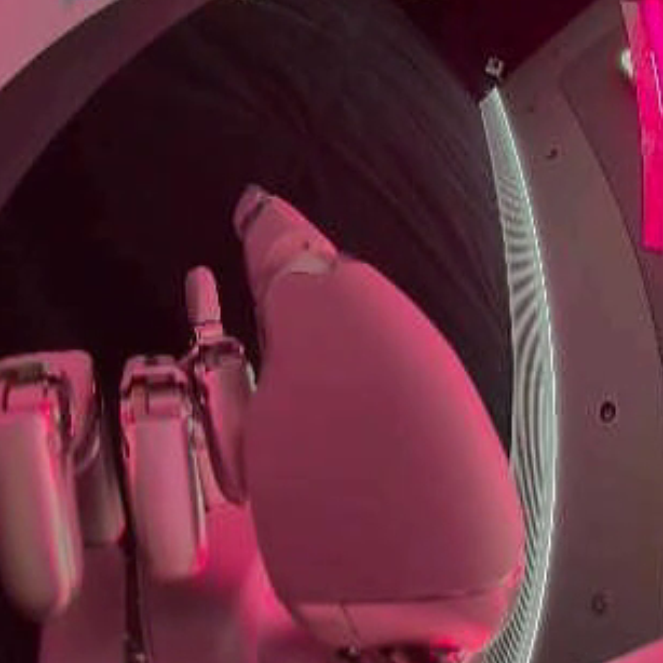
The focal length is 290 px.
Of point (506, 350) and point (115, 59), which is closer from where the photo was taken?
point (115, 59)

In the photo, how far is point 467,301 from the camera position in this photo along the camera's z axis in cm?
118.4

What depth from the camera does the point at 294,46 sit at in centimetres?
97.7

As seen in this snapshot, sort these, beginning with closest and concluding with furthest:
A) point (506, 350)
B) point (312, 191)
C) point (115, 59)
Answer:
point (115, 59) < point (312, 191) < point (506, 350)

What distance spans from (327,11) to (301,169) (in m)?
1.030

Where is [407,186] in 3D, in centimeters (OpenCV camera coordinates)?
(31.7, -46.5, 112.2)

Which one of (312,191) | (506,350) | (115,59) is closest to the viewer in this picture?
(115,59)

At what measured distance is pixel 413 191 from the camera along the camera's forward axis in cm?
114.0

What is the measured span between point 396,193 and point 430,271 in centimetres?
27.0

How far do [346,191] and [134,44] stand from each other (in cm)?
74.9

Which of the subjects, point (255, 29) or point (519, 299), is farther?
point (519, 299)

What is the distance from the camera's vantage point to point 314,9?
1.145 m

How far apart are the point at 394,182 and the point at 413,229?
0.548ft

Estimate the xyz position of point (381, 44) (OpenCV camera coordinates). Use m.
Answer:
(0.343, -1.338, 1.400)

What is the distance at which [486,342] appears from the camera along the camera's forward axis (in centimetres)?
120.9

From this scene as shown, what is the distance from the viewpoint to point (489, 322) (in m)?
1.250

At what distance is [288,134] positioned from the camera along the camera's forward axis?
841mm

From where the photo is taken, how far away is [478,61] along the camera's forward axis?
2.032 metres

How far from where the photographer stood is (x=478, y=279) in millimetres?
1273

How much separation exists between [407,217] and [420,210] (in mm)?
103

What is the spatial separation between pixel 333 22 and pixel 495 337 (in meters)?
1.483

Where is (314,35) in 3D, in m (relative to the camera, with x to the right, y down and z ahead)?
(-0.036, -1.078, 1.070)

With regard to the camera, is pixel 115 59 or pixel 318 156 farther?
pixel 318 156
